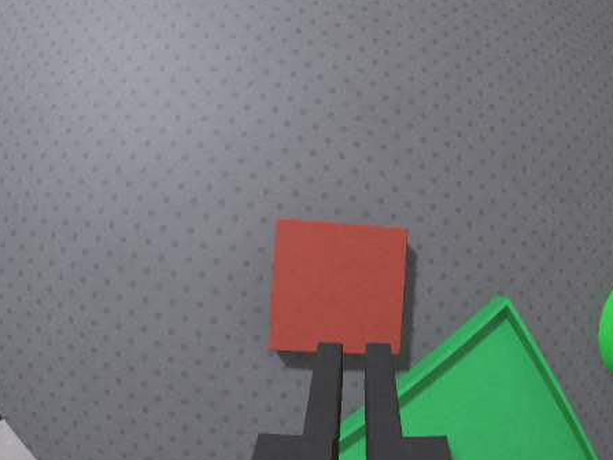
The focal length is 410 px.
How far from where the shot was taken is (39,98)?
0.268 metres

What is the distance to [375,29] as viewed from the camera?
11.44 inches

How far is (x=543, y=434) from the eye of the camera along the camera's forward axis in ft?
0.871

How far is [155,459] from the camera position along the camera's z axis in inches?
9.81

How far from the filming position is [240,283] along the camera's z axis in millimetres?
266

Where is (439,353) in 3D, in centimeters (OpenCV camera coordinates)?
(9.0, 8.4, 25.8)

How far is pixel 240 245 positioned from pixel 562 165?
0.265m

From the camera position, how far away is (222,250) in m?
0.267

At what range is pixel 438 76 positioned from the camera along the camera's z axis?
290mm

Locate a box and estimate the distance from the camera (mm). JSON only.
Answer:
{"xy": [336, 286], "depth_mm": 246}

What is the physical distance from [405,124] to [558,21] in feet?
0.699

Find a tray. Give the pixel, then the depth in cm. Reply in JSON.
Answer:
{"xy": [490, 423], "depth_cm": 26.4}

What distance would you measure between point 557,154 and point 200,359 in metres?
0.319

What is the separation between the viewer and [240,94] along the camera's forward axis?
278 mm

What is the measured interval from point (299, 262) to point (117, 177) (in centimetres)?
14.3

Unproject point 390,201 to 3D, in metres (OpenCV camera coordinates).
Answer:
(0.057, -0.020, 0.278)
